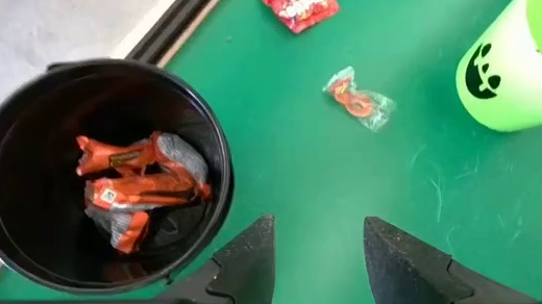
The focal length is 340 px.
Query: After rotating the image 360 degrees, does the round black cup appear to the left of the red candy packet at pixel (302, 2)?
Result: yes
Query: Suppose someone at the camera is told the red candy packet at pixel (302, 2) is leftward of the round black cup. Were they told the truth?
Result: no
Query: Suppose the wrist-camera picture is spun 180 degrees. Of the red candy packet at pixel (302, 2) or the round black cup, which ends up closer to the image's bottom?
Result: the red candy packet
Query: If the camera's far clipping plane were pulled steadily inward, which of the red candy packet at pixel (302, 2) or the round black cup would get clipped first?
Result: the red candy packet
